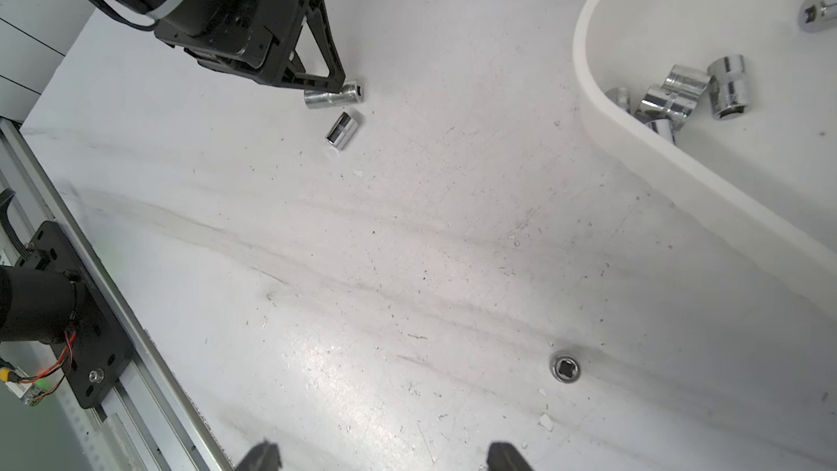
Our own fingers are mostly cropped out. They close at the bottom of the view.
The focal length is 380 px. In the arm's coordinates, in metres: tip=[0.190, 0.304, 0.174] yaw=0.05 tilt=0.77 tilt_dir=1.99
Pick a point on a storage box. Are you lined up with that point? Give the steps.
Storage box: at (733, 198)
Where the gripper would land if lowered vertically: (468, 394)
Offset right in the picture ≈ 0.122 m
Offset up in the picture ≈ 0.084 m
Picture right, in the arm's axes = (cos(yaw), sin(yaw)) = (cos(0.05), sin(0.05)) = (0.999, 0.050)
Picture up, in the arm's axes = (-sin(yaw), cos(yaw)) = (-0.050, 0.999)
Move = offset right × picture right + offset up × picture up = 0.122 × (0.999, 0.050) + 0.084 × (-0.050, 0.999) = (0.118, 0.090) m
Goal = tip + move = (0.190, 0.304) + (0.118, 0.090) = (0.308, 0.394) m
Length of the move = √(0.118² + 0.090²) = 0.148 m
Lined up (within 0.02 m)? 0.148 ≥ 0.02, so no
